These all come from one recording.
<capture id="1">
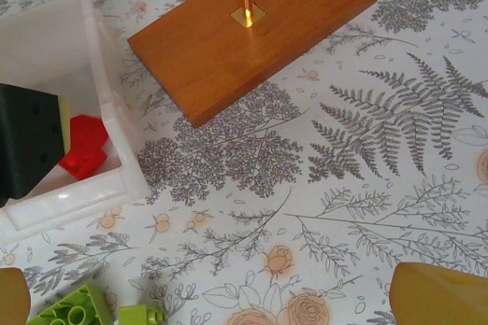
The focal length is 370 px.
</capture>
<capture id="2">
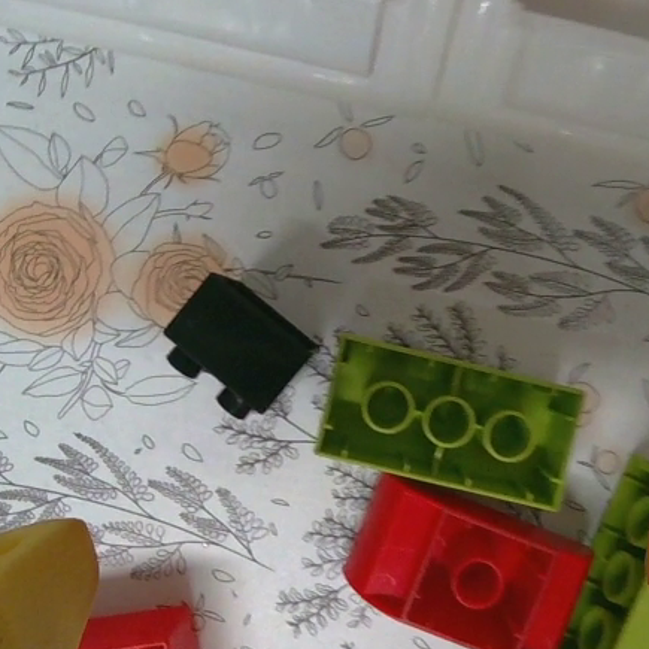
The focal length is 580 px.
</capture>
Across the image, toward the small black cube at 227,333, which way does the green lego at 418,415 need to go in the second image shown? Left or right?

left

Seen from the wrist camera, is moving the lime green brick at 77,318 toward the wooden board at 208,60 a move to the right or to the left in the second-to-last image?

right

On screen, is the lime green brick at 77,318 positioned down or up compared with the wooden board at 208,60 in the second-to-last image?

down

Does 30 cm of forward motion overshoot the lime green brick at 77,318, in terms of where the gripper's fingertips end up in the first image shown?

yes

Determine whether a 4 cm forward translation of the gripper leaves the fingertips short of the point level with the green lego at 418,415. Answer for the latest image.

yes

